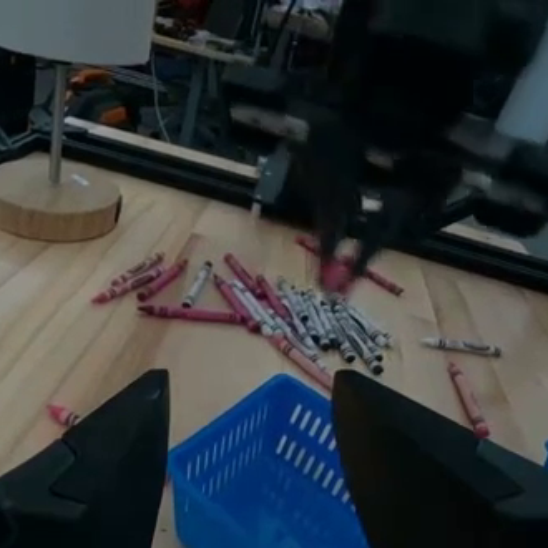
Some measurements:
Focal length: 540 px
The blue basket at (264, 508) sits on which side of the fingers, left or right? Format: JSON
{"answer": "right"}

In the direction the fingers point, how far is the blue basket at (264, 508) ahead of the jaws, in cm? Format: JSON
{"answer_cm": 15.6}

